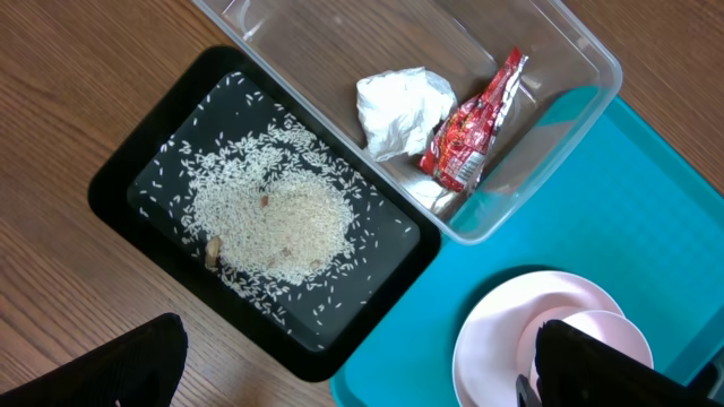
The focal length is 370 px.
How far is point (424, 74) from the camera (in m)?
0.312
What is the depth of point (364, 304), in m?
0.367
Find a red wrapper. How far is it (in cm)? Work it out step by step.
Location: (454, 158)
Opposite edges: (442, 184), (519, 51)
Apparent size = sqrt((519 - 442)**2 + (184 - 51)**2) = 154 px
True size ~ 13.4 cm
Depth = focal length * true size / apparent size = 370 * 13.4 / 154 = 32.2 cm
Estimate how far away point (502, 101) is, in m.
0.329
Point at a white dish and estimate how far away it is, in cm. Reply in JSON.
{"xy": [539, 292], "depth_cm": 37.2}
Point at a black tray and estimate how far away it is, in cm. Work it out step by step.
Location: (312, 351)
Opposite edges: (148, 115), (381, 317)
Apparent size = sqrt((381 - 148)**2 + (317 - 115)**2) = 308 px
True size ~ 27.6 cm
Depth = focal length * true size / apparent size = 370 * 27.6 / 308 = 33.2 cm
